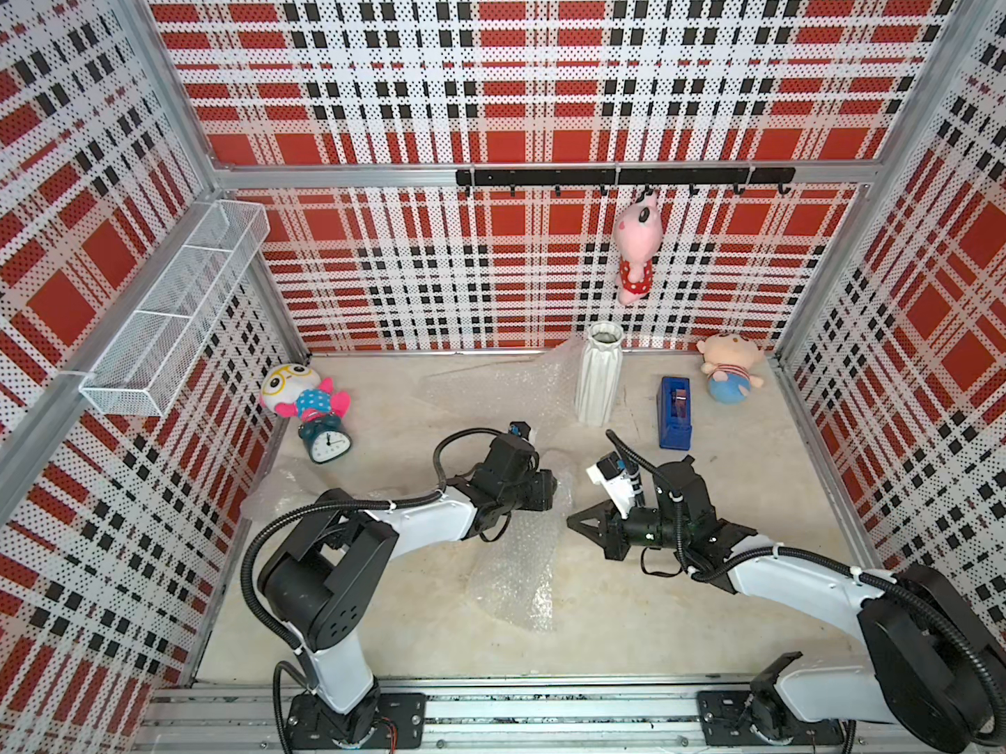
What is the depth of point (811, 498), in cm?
99.9
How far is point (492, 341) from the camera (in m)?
1.274
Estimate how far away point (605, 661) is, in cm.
81.1
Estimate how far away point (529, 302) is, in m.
1.189
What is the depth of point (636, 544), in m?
0.779
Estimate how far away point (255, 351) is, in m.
1.086
